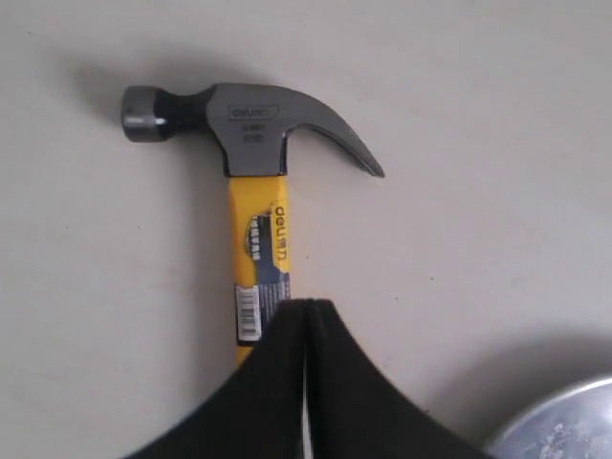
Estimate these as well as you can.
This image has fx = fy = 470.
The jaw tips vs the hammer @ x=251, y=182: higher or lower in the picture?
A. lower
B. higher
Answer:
A
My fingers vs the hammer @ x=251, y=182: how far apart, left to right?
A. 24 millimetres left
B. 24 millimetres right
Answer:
A
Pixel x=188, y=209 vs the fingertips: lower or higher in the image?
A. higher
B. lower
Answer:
A
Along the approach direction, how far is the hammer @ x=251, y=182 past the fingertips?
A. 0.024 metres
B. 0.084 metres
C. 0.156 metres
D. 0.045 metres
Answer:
B
